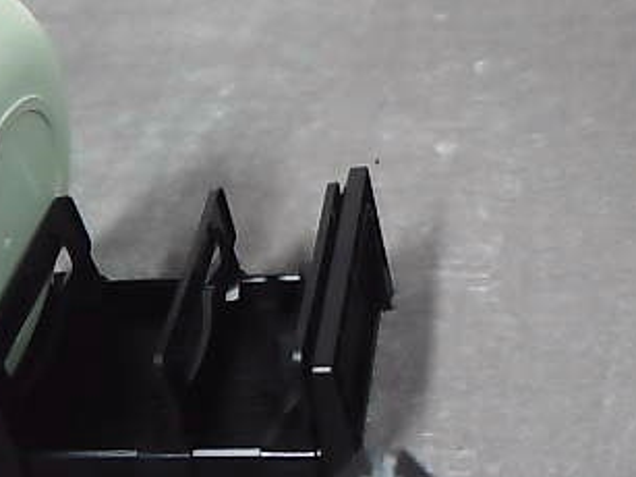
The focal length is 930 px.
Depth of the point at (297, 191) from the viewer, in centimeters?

It's 53 centimeters away.

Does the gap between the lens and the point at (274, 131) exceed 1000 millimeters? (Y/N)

N

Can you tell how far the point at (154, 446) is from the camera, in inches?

Looks like 15 inches.

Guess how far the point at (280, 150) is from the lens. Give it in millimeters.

I'd say 559 millimeters.

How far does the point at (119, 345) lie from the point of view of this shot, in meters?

I'd estimate 0.44 meters.

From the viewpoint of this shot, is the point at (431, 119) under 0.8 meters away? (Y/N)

Y

